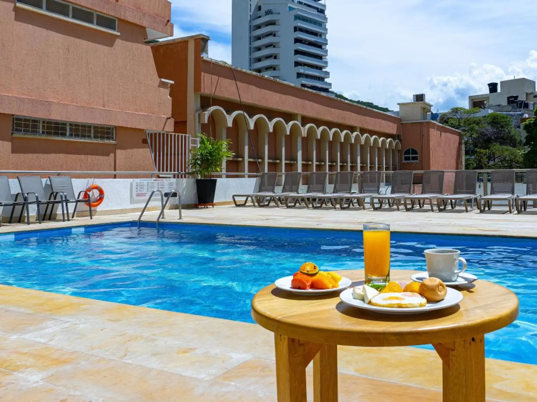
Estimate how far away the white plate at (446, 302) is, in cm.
122.4
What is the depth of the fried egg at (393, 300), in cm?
123.4
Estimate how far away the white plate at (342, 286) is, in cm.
148.4
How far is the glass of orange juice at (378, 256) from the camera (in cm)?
150.9
